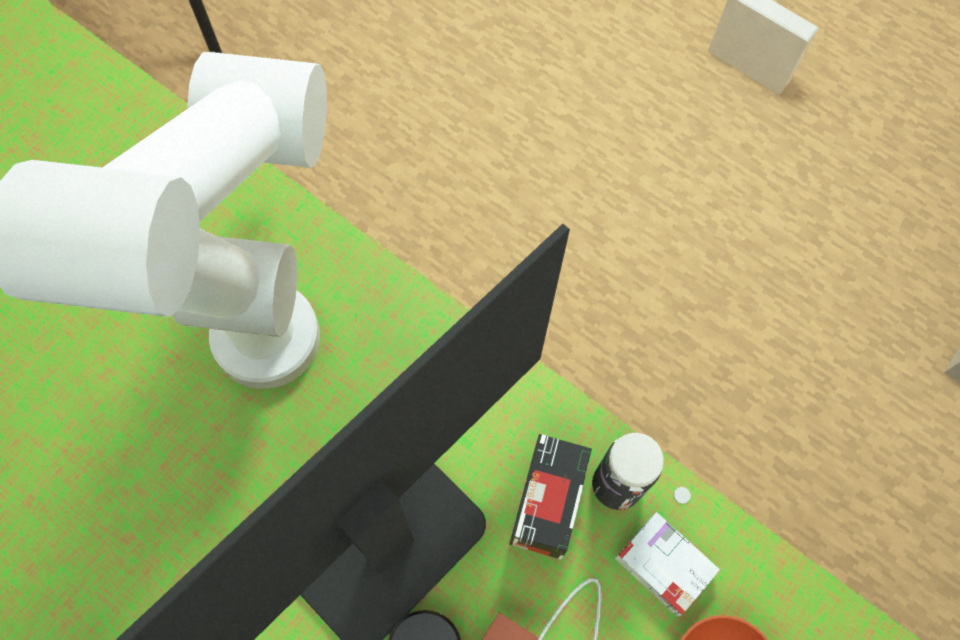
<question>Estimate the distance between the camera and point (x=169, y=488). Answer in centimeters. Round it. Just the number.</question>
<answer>112</answer>
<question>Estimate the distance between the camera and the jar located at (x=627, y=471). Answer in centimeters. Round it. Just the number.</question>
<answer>99</answer>
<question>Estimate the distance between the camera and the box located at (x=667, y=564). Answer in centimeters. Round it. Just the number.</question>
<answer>107</answer>
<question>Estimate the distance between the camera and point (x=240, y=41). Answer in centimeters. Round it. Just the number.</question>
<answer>225</answer>
